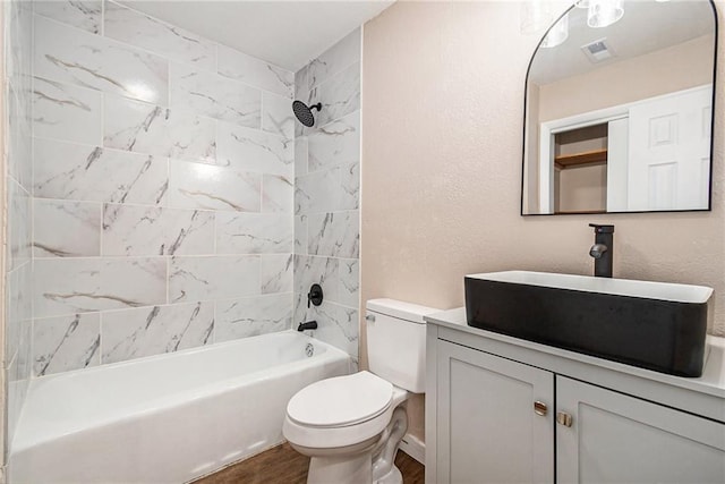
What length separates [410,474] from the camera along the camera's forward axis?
170 cm

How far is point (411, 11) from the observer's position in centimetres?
183

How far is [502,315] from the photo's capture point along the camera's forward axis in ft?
3.42

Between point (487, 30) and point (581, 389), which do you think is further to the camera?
point (487, 30)

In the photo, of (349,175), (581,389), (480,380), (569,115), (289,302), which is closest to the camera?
(581,389)

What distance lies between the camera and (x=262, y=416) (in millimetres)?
1814

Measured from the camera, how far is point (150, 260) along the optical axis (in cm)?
208

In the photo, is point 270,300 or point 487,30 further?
point 270,300

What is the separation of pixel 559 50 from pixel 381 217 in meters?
1.12

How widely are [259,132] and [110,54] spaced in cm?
92

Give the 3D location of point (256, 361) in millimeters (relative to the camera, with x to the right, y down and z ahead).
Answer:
(-752, 844, 2445)

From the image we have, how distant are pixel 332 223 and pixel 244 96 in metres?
1.10

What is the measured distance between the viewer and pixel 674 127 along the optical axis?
1.06m

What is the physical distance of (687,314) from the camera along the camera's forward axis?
0.72m

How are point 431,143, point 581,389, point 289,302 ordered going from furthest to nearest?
point 289,302
point 431,143
point 581,389

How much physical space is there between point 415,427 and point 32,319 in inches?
79.5

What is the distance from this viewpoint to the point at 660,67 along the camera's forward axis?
109 centimetres

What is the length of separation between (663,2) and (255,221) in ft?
7.56

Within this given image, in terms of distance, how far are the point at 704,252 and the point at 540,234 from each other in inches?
17.9

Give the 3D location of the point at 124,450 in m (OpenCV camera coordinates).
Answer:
(-0.98, 0.86, 1.41)

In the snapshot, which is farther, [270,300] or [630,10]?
[270,300]

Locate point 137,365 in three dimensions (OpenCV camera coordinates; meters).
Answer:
(-1.30, 0.71, 1.99)

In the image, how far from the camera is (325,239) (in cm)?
241
